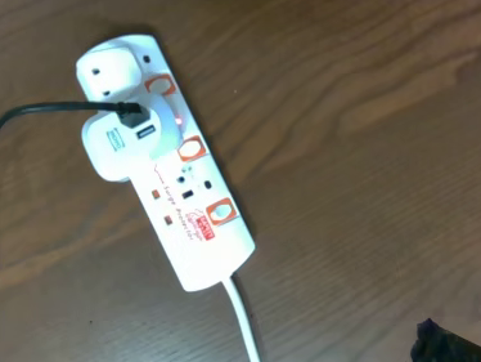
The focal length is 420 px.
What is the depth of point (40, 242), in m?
0.36
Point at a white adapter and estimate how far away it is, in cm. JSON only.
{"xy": [152, 152], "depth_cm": 29.3}
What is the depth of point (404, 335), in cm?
33.6
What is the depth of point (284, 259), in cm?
34.3
